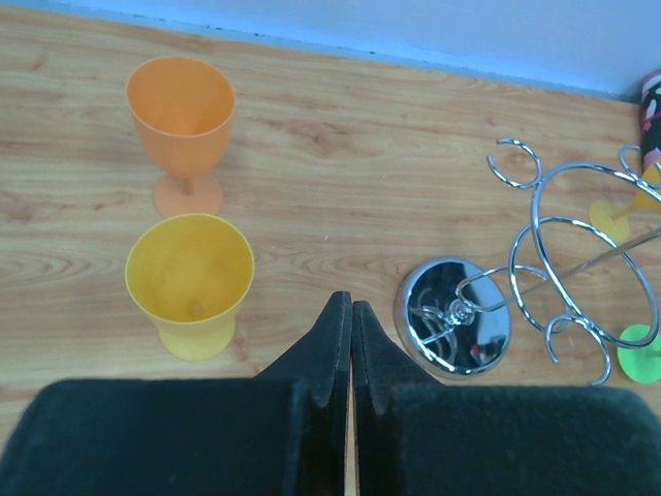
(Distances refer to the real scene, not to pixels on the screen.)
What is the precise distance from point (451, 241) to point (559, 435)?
1.841ft

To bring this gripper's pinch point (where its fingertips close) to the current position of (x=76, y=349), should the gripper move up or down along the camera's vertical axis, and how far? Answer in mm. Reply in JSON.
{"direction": "down", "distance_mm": 74}

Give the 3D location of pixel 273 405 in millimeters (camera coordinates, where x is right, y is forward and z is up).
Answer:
(-4, 35, -12)

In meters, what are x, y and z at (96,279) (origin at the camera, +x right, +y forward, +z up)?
(-0.231, 0.451, -0.031)

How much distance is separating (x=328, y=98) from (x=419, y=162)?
0.153 metres

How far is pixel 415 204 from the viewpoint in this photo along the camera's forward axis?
1.910ft

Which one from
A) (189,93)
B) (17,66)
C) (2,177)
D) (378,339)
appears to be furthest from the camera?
(17,66)

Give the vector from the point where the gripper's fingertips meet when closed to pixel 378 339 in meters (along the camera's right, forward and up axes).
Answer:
(0.005, -0.044, -0.002)

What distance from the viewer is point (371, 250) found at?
540 mm

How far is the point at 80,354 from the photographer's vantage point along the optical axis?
0.420 metres

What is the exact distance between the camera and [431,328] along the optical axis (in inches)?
19.62

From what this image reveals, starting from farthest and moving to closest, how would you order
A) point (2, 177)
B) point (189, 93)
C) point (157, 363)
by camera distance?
point (2, 177) → point (157, 363) → point (189, 93)

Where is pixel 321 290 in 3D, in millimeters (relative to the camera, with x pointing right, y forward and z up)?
(-9, 504, -48)

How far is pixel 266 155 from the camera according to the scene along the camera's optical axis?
556 mm

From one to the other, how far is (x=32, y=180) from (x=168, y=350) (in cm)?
23.1

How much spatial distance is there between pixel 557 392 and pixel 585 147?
0.811 m

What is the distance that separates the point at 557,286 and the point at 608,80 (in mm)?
694

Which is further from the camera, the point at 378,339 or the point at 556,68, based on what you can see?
the point at 556,68

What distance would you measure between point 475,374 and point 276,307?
0.772 feet

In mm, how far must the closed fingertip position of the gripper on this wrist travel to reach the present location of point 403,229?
424

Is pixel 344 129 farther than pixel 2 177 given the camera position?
Yes

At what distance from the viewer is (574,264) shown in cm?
61.0

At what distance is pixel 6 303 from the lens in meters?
0.424

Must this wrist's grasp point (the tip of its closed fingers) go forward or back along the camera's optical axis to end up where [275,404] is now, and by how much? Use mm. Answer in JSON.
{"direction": "back", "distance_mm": 113}

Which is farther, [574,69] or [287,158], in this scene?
[574,69]

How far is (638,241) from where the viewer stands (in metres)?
0.297

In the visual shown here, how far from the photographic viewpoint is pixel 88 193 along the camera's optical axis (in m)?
0.483
